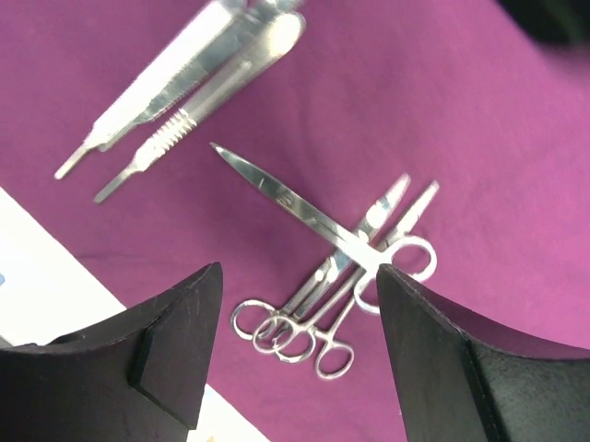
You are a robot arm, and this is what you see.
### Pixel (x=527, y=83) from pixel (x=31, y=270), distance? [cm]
roughly 28.2cm

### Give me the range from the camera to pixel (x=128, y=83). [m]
roughly 0.169m

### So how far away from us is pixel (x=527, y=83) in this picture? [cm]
roughly 18.3cm

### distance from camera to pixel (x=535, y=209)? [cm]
roughly 20.9cm

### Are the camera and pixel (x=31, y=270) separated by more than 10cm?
yes

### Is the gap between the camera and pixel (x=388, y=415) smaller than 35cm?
yes

